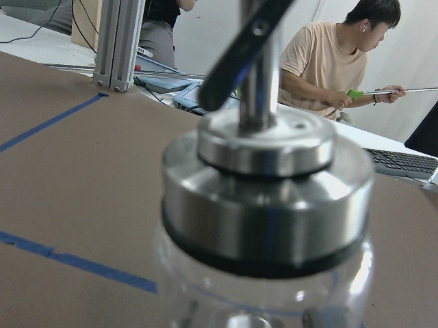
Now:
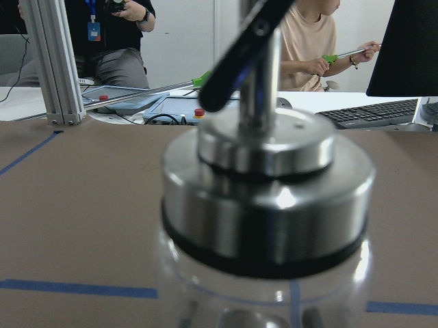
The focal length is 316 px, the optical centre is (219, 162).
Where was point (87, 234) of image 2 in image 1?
[145, 222]
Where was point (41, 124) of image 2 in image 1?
[84, 80]
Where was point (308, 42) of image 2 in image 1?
[338, 70]
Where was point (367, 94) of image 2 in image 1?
[406, 145]
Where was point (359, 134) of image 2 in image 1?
[396, 184]
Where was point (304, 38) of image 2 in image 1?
[336, 66]
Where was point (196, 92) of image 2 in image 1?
hidden
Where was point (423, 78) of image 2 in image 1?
out of view
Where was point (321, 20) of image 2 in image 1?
[356, 54]
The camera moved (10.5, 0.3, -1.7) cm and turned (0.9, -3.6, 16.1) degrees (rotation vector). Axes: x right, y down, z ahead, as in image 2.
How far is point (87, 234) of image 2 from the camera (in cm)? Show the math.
In image 1: (145, 222)
Lens distortion: small
Corrected for the turn = (145, 222) rotated by (-0.9, 3.6, -16.1) degrees = (185, 242)
Parallax in x = 185 - 87 = 98 px
Pixels from centre = 185 - 219 = -34 px
Depth = (focal length * move right - pixels from centre * move ahead) / parallax = (316 * 10.5 - (-34) * (-1.7)) / 98 = (3318 - 57.8) / 98 = 3260.2 / 98 = 33.3 cm
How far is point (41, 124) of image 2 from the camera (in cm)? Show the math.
In image 1: (84, 80)
Lens distortion: small
Corrected for the turn = (84, 80) rotated by (-0.9, 3.6, -16.1) degrees = (91, 124)
Parallax in x = 91 - 41 = 50 px
Pixels from centre = 91 - 219 = -128 px
Depth = (focal length * move right - pixels from centre * move ahead) / parallax = (316 * 10.5 - (-128) * (-1.7)) / 50 = (3318 - 217.6) / 50 = 3100.4 / 50 = 62.0 cm
